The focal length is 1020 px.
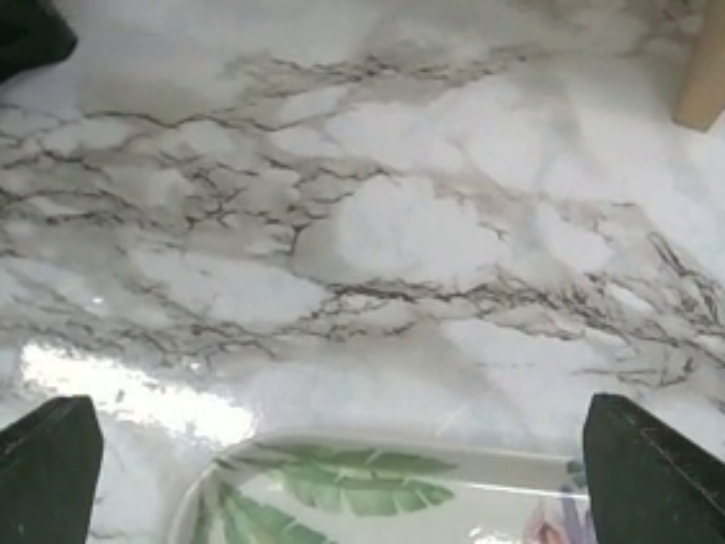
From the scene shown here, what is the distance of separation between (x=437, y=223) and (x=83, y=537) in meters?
0.270

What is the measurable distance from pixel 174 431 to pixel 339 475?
0.063 m

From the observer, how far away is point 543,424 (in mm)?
374

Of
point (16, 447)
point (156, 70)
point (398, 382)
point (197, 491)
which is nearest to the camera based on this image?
point (16, 447)

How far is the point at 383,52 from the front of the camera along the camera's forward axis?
0.417m

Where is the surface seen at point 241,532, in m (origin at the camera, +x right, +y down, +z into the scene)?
(-0.043, 0.093, 0.360)

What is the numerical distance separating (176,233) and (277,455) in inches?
3.76

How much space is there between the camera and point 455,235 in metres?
0.395

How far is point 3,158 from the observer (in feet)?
1.330

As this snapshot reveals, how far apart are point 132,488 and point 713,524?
303mm

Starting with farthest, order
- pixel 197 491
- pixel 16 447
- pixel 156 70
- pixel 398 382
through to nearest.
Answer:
pixel 156 70, pixel 398 382, pixel 197 491, pixel 16 447

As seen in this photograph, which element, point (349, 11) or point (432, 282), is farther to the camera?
point (349, 11)

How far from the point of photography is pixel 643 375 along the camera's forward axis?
37.9 centimetres

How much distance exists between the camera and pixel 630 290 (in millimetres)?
388

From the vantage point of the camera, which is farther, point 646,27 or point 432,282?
point 646,27

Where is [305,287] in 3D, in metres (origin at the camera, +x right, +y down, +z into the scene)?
(-0.022, 0.006, 0.389)

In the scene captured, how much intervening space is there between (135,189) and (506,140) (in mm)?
149

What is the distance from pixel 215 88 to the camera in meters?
0.413

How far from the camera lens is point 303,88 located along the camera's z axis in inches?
16.26

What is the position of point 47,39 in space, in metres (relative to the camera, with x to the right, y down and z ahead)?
(-0.120, -0.088, 0.388)

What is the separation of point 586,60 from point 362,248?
0.123 m

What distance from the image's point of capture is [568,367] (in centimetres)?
38.0
